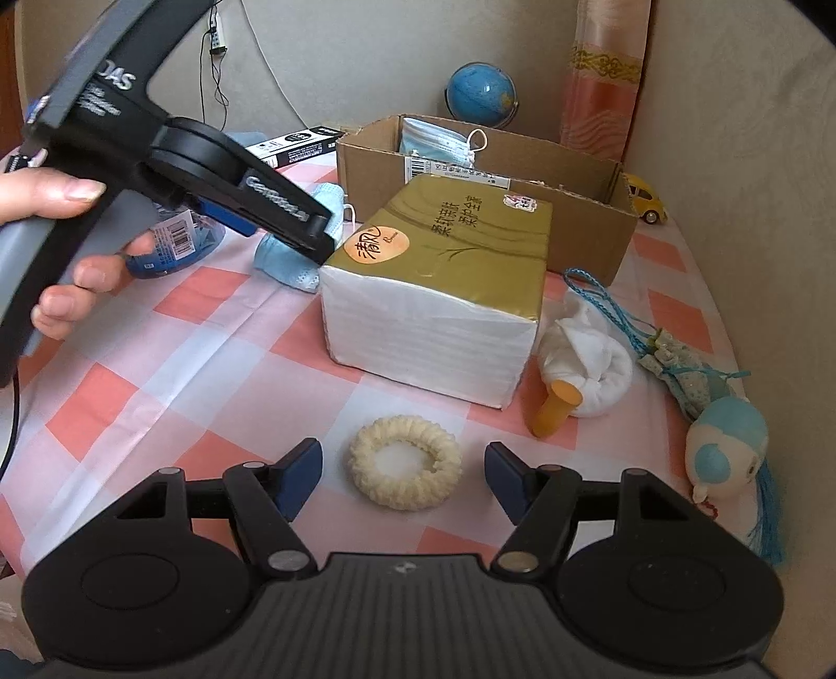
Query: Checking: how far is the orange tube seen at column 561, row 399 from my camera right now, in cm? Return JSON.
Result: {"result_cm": 15.6}
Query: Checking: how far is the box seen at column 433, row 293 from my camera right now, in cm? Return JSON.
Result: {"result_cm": 15.1}
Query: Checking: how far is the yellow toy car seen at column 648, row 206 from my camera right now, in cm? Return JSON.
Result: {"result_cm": 35.7}
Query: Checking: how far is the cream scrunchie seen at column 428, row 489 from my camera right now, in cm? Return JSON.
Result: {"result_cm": 14.6}
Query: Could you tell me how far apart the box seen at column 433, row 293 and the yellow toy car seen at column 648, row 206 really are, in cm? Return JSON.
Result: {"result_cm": 36.7}
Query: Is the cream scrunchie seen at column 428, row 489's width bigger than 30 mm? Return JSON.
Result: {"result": true}
